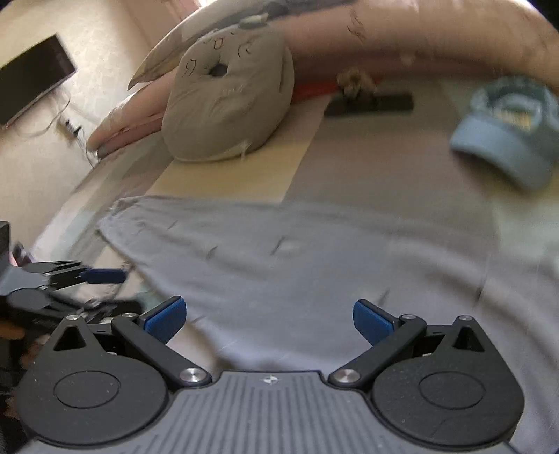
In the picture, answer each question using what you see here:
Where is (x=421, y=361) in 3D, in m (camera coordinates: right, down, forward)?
(0.039, 0.032, 0.055)

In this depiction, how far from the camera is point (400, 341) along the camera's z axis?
0.069 meters

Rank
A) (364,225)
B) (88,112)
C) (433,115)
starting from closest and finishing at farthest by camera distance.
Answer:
(364,225) → (433,115) → (88,112)

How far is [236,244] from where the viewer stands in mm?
292

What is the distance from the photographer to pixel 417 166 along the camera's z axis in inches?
10.26

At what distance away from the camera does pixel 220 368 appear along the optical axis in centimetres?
20.2

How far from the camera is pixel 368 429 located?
0.122 feet

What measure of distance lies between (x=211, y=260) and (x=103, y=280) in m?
0.134

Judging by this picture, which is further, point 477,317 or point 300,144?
point 300,144

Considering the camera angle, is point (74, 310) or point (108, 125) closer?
point (74, 310)

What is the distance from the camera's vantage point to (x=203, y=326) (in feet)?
0.782

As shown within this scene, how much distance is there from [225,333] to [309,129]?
1.127ft

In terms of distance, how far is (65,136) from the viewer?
4.294 ft

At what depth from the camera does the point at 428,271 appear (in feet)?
0.601

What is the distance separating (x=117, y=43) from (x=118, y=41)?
0.029 meters

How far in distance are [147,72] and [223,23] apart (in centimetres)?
39.3

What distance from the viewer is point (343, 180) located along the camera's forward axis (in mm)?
292

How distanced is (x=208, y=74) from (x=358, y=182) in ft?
1.413

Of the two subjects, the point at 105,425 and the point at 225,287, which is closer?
the point at 105,425

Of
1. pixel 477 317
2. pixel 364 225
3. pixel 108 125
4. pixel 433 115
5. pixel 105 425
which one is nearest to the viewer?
pixel 105 425

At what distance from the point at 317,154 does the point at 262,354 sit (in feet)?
0.888

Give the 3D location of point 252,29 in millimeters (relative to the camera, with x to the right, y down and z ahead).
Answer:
(-39, -424, 397)

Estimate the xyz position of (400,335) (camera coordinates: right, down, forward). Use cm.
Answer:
(4.2, 3.1, 7.3)
